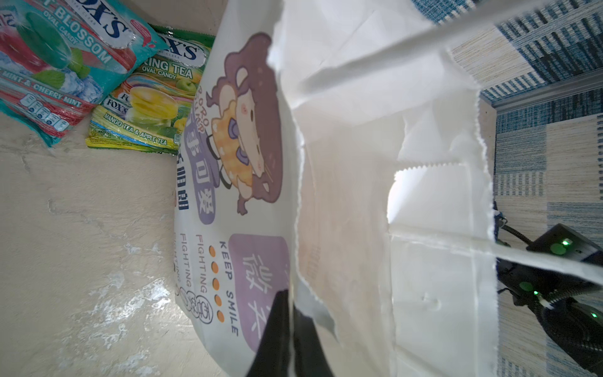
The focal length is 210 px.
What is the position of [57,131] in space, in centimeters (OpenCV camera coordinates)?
(-24.1, -5.0, 21.9)

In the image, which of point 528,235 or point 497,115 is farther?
point 497,115

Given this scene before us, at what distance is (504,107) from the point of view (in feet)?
2.281

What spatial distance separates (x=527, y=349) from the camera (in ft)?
1.828

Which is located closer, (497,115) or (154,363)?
(154,363)

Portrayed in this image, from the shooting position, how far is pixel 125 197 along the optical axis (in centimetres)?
26.2

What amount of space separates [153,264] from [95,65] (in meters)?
0.222

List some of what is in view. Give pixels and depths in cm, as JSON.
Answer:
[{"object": "yellow-green", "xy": [149, 97], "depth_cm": 25.5}]

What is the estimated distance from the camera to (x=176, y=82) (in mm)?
268

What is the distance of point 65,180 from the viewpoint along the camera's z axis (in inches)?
9.41

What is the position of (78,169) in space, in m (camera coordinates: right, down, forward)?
(-0.245, -0.014, 0.244)

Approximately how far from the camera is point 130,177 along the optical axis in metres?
0.265

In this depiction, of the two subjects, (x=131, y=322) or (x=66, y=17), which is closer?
(x=66, y=17)

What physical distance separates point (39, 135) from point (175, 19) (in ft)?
0.695

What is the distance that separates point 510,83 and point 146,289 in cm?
100.3

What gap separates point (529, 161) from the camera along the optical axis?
2.073 ft

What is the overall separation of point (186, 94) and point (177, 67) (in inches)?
1.31

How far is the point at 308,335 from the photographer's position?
0.068m
